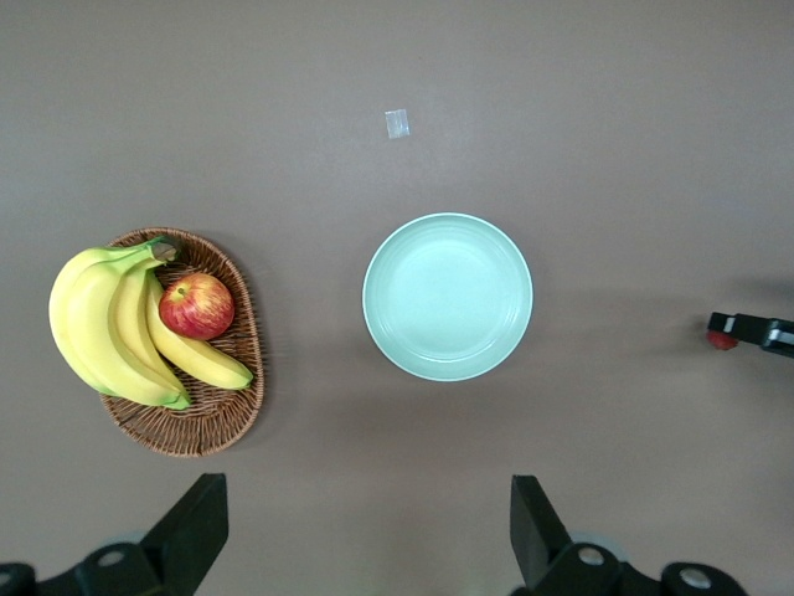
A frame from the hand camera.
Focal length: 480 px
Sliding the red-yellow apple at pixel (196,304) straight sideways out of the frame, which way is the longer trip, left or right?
right

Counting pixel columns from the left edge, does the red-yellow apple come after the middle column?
no

